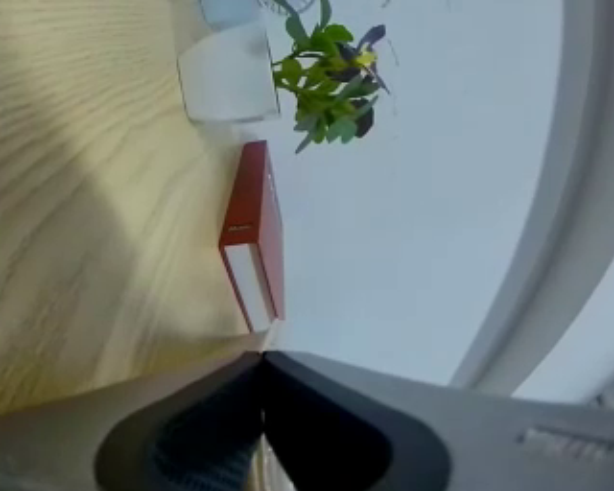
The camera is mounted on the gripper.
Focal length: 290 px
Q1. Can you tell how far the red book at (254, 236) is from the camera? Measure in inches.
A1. roughly 9.5 in

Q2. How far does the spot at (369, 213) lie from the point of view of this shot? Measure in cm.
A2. roughly 52.3 cm

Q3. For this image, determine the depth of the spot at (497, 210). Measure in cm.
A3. roughly 55.5 cm

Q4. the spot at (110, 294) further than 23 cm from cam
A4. no

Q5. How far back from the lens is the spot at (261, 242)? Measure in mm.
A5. roughly 251 mm

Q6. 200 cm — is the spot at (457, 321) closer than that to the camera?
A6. yes

